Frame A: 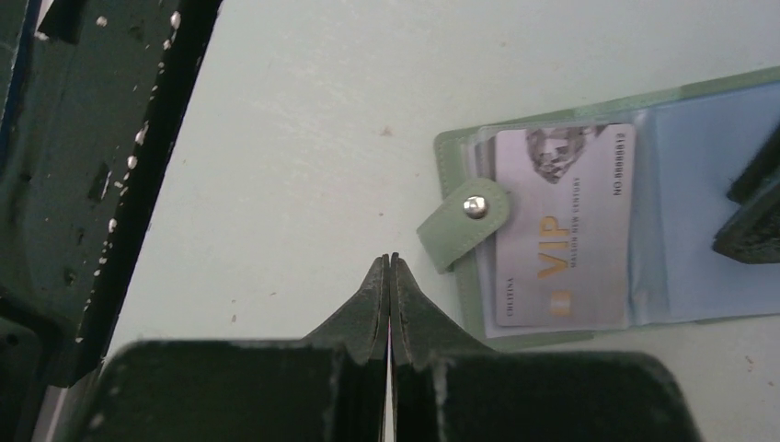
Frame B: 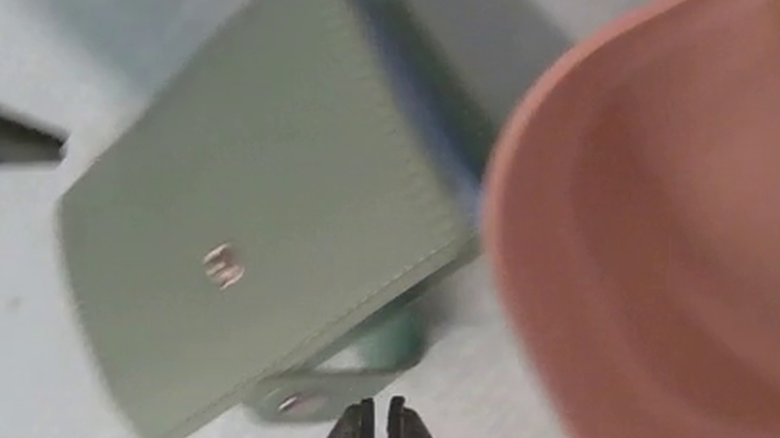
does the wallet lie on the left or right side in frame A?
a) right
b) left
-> a) right
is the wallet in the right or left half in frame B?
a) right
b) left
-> b) left
